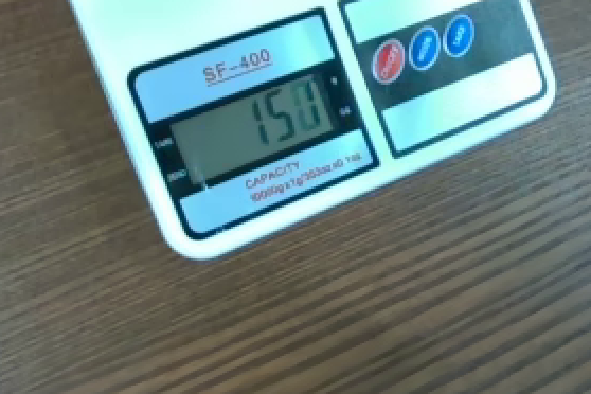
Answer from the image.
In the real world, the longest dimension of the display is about 49 millimeters.
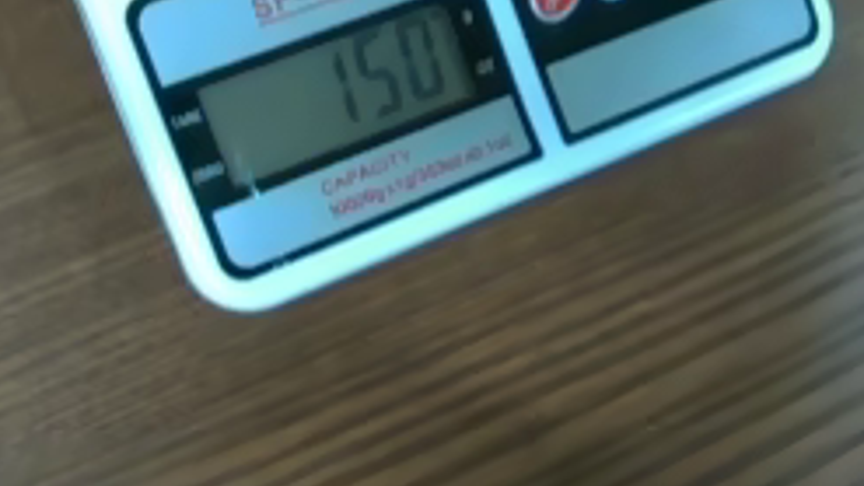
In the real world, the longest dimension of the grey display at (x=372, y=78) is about 50 millimeters.
